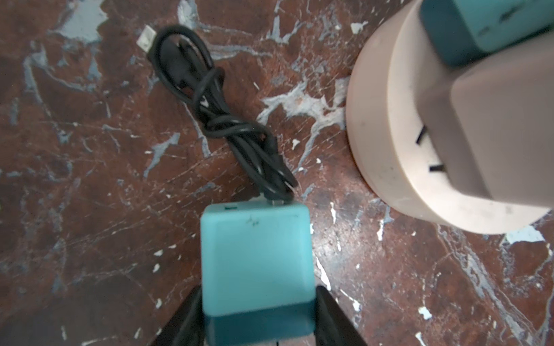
In this photo, does the small teal cube plug near (254, 257) lie less than 1.5 inches from the point the shot was taken from? Return a boolean.
Answer: False
I want to know how far the point at (60, 226) is from the small teal cube plug near (254, 257). In inches, please.
Answer: Approximately 3.2 inches.
How far from the camera would you say the point at (102, 304) is? In inches, please.
Answer: Approximately 3.6 inches.
